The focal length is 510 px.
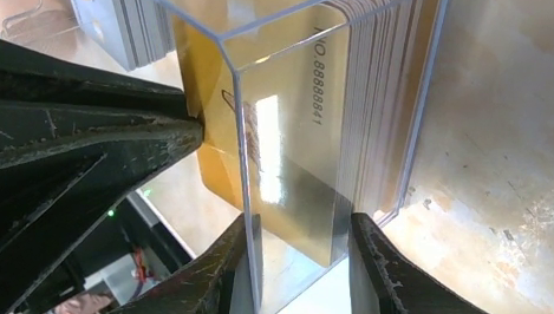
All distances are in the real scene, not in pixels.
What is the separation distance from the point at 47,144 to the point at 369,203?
0.282 ft

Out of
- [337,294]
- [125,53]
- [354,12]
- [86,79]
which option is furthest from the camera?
[337,294]

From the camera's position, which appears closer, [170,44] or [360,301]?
[360,301]

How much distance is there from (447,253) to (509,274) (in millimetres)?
23

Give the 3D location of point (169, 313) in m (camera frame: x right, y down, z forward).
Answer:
(-0.016, 0.024, 0.079)

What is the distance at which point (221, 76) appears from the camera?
0.133m

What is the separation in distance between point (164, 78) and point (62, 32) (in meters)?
0.139

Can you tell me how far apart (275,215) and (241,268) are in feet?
0.092

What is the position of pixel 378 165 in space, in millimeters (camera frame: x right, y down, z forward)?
(28, 2, 140)

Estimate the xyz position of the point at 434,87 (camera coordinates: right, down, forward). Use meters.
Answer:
(0.043, -0.019, 0.135)

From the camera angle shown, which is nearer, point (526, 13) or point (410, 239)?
point (526, 13)

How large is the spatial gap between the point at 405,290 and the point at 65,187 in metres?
0.088

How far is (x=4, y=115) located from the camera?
0.343 feet

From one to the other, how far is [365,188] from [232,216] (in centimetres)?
17.9

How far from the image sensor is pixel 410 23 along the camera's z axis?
0.114 meters

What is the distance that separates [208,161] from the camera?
162 millimetres

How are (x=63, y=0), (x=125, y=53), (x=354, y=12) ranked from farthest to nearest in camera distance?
(x=63, y=0) > (x=125, y=53) > (x=354, y=12)

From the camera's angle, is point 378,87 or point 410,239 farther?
point 410,239

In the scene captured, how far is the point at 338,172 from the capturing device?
0.130m

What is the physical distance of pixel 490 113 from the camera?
12.4cm

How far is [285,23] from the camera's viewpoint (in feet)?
0.330

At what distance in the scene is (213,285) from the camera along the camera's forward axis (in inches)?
3.60

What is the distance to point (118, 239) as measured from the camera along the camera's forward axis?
0.541 meters
